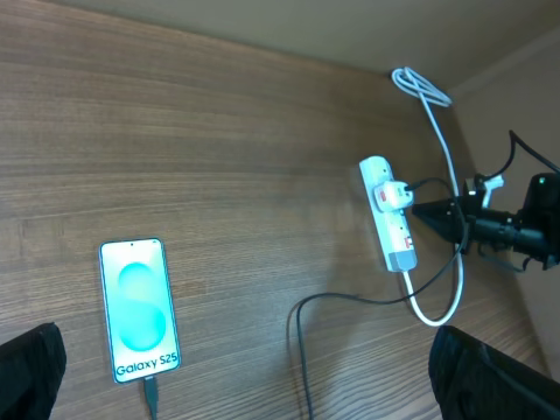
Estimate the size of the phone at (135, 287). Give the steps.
Real size ≈ 14.3 cm
Opposite edges: (128, 240), (148, 374)
Apparent size = √((148 − 128)² + (374 − 240)²) = 135 px
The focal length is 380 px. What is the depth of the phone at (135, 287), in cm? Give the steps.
Depth = focal length × real size ÷ apparent size = 380 × 14.3 ÷ 135 = 40.3 cm
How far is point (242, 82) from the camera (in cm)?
59.5
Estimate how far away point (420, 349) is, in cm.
62.3
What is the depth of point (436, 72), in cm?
86.1
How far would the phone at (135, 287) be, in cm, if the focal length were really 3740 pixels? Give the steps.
Depth = focal length × real size ÷ apparent size = 3740 × 14.3 ÷ 135 = 396.2 cm
